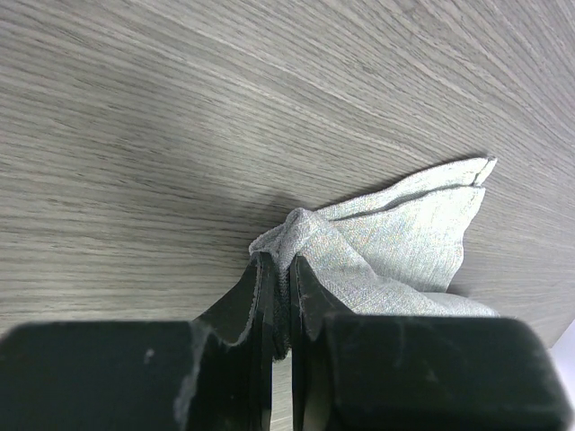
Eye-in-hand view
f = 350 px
Which one is farther, camera-wise: the point at x=544, y=48 or the point at x=433, y=85? -> the point at x=544, y=48
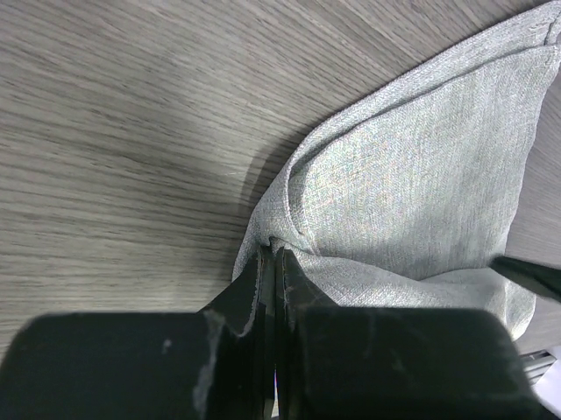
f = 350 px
Which one is farther, camera-wise: the point at x=209, y=198 or the point at x=462, y=44? -> the point at x=462, y=44
